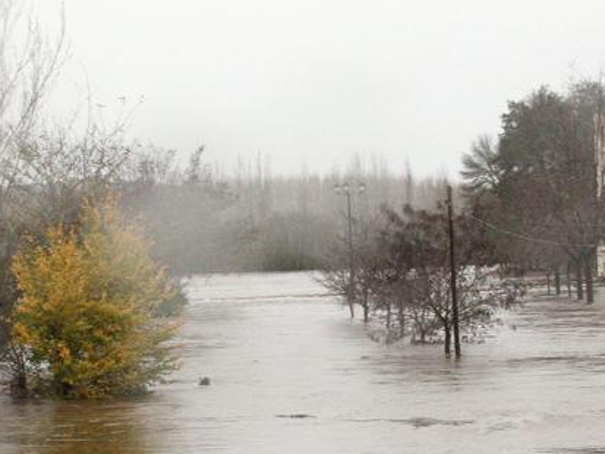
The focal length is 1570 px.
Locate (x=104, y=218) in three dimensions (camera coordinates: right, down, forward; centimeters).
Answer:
(-302, -12, 2378)

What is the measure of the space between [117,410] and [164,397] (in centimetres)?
188

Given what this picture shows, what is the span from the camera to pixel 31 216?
91.0ft

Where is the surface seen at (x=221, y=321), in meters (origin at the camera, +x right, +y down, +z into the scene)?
(-2.47, 2.90, 47.83)

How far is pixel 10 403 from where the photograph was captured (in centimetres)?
2322

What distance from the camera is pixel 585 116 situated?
80053 mm

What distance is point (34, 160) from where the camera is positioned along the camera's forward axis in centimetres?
3281

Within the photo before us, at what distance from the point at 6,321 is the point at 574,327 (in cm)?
2111

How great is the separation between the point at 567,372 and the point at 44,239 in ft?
29.6

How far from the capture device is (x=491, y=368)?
28148 mm

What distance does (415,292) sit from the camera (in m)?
35.6

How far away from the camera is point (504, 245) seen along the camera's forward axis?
69342mm

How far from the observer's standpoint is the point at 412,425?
62.1ft

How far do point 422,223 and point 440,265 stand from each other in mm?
1852

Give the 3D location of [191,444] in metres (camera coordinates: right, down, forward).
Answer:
(-1.24, 2.42, 17.30)

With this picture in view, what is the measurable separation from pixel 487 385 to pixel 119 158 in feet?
49.9

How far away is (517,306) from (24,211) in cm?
2830

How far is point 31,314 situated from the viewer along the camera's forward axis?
22.9 meters
